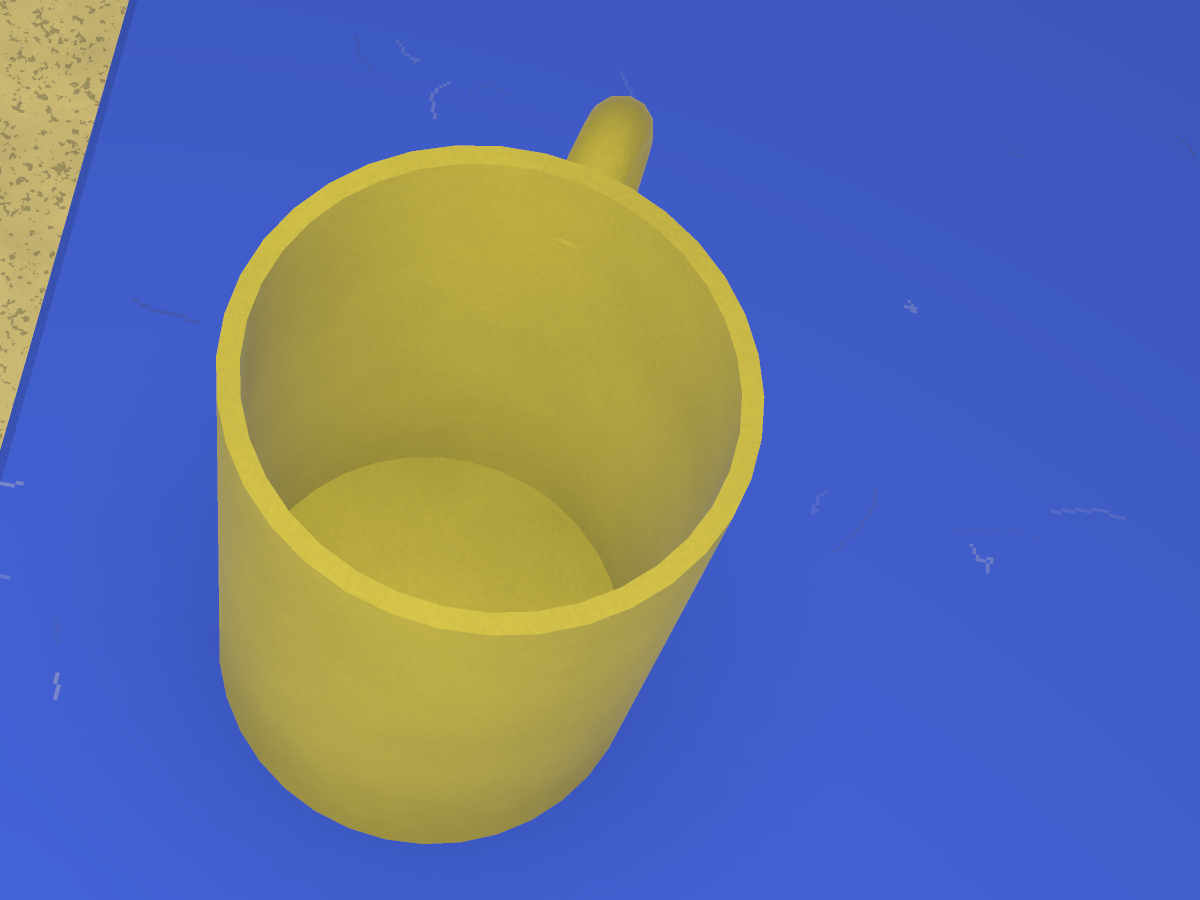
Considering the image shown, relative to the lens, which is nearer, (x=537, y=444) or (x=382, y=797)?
(x=382, y=797)

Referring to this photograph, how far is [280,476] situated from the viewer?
13.38 inches

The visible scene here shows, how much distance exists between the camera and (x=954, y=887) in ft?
1.16

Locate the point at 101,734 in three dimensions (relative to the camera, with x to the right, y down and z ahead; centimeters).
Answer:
(-8.2, 4.7, 34.1)

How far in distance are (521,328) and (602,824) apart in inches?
3.39

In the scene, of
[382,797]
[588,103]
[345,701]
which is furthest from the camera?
[588,103]

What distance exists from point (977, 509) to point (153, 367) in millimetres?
152

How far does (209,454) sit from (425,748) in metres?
0.09

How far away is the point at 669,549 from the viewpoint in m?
0.32

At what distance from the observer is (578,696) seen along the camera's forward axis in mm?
286

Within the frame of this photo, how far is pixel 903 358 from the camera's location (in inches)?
15.61

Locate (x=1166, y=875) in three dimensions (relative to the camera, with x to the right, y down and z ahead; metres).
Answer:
(0.098, 0.074, 0.360)

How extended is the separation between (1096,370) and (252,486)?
202 mm

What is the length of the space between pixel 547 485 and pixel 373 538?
32mm

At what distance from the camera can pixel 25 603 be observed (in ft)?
1.14

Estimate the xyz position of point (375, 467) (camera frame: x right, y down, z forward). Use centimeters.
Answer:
(-3.9, 0.3, 36.5)

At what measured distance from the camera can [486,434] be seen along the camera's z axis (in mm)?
357

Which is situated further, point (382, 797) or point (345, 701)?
point (382, 797)

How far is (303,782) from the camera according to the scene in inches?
13.06

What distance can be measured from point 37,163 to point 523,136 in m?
0.93

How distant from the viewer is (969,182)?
417 millimetres

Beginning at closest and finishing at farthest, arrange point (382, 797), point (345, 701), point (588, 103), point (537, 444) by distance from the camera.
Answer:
point (345, 701) < point (382, 797) < point (537, 444) < point (588, 103)
